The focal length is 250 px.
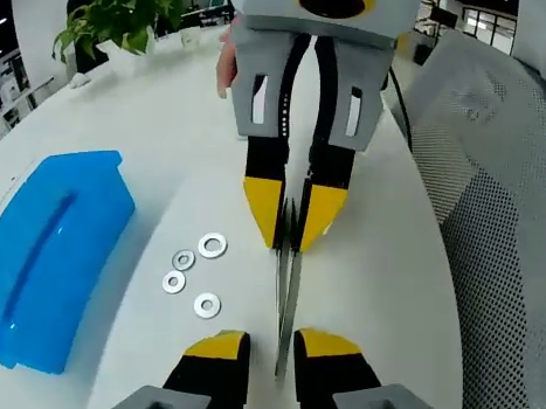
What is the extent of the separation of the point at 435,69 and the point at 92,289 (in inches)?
17.36

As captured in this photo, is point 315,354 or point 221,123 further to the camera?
point 221,123

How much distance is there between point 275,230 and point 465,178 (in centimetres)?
20.7

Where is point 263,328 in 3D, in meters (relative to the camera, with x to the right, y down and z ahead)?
(-0.005, 0.067, 0.121)

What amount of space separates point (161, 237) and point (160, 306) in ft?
0.17

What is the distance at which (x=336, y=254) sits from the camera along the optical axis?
0.506ft

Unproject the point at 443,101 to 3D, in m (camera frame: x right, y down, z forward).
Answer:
(0.217, -0.136, 0.240)

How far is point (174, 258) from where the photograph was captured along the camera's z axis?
15.2cm

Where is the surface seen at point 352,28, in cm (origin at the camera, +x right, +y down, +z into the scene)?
(3.5, -7.9, 8.6)

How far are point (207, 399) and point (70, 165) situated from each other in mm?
221

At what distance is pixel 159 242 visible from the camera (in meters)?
0.16

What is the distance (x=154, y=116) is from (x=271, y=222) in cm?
27.3

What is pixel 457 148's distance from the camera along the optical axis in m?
0.22

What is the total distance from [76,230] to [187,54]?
0.71m

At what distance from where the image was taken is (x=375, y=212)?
7.03 inches

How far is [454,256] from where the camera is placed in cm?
16.6

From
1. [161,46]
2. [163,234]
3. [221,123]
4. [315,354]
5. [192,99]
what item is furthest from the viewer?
[161,46]

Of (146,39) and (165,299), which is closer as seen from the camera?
(165,299)

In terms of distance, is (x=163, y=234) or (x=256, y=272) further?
(x=163, y=234)

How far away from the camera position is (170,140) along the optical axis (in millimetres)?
257

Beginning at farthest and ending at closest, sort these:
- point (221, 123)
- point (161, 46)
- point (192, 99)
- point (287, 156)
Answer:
point (161, 46)
point (192, 99)
point (221, 123)
point (287, 156)

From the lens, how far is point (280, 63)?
111mm

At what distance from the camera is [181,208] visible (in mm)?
184
